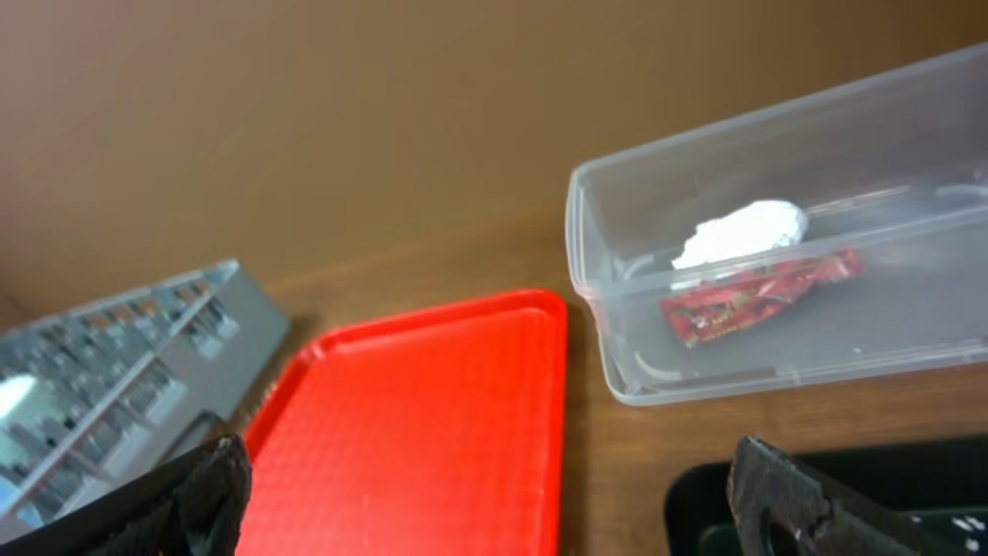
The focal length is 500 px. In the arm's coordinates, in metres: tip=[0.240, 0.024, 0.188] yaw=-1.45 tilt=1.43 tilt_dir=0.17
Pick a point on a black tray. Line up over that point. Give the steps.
Black tray: pixel (923, 479)
Where the gripper would land: below the image
Offset right in the image ~ 0.139 m
Offset up in the image ~ 0.077 m
Image right, in the arm's axes = (cos(yaw), sin(yaw)) = (cos(-1.45), sin(-1.45)) = (0.121, -0.993)
Image up, in the arm's axes = (-sin(yaw), cos(yaw)) = (0.993, 0.121)
Move = offset right * image right + offset up * image up = 0.139 * (0.121, -0.993) + 0.077 * (0.993, 0.121) = (0.093, -0.129) m
New position = tip + move = (0.240, 0.024) + (0.093, -0.129) = (0.333, -0.105) m
Length of the move = sqrt(0.093**2 + (-0.129)**2) = 0.159 m
Already lined up (within 0.02 m)? 0.159 >= 0.02, so no
